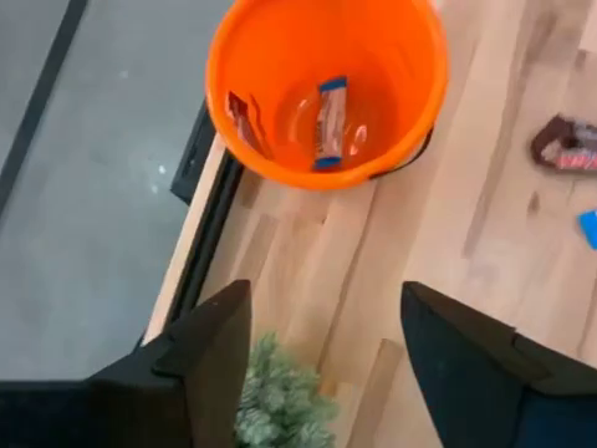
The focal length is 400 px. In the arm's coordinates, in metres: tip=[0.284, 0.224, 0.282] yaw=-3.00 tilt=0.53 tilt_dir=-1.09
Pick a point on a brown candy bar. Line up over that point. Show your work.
Brown candy bar: at (573, 147)
Going straight down, the gripper lands at: (360, 289)
Error right in the image ≈ 0.190 m
Error up in the image ≈ 0.124 m
Image right, in the arm's axes = (cos(yaw), sin(yaw)) = (cos(-3.00), sin(-3.00)) = (-0.990, -0.141)
Image up, in the arm's axes = (-sin(yaw), cos(yaw)) = (0.141, -0.990)
Move = error right × image right + error up × image up = 0.190 × (-0.990, -0.141) + 0.124 × (0.141, -0.990) = (-0.171, -0.150) m
Target = tip + move = (0.284, 0.224) + (-0.171, -0.150) = (0.113, 0.074) m
Length of the move = √((-0.171)² + (-0.150)²) = 0.227 m
Lined up already (within 0.02 m)? 0.227 ≥ 0.02, so no
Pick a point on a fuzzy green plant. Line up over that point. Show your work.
Fuzzy green plant: at (285, 415)
Going straight down, the gripper lands at: (360, 289)
Error right in the image ≈ -0.053 m
Error up in the image ≈ -0.087 m
Image right, in the arm's axes = (cos(yaw), sin(yaw)) = (cos(-3.00), sin(-3.00)) = (-0.990, -0.141)
Image up, in the arm's axes = (-sin(yaw), cos(yaw)) = (0.141, -0.990)
Move = error right × image right + error up × image up = -0.053 × (-0.990, -0.141) + (-0.087) × (0.141, -0.990) = (0.040, 0.094) m
Target = tip + move = (0.284, 0.224) + (0.040, 0.094) = (0.324, 0.318) m
Length of the move = √(0.040² + 0.094²) = 0.102 m
Lined up already (within 0.02 m)? 0.102 ≥ 0.02, so no
